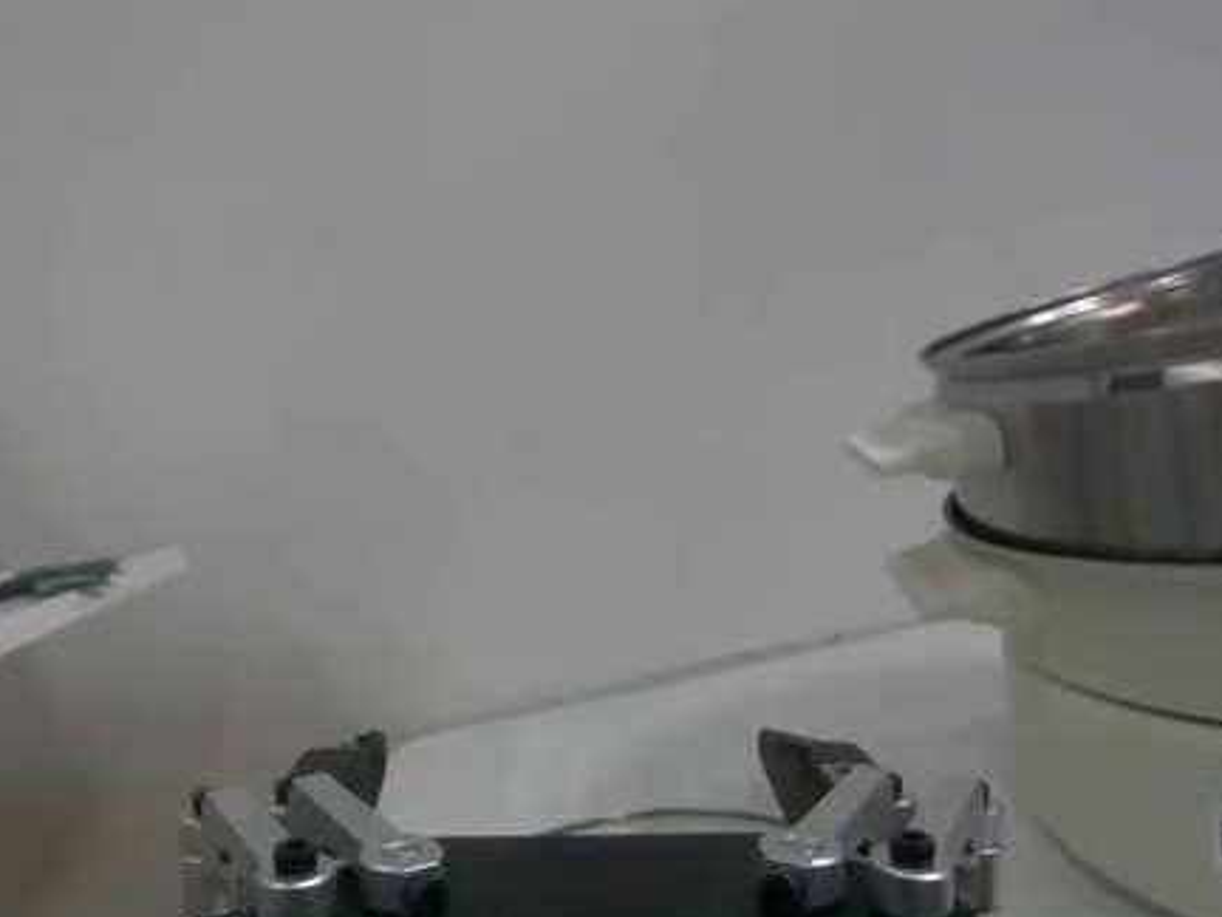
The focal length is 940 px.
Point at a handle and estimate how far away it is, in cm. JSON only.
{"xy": [943, 442], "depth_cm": 34.5}
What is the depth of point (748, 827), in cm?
49.1
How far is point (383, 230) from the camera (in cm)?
70.7
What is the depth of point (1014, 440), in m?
0.327
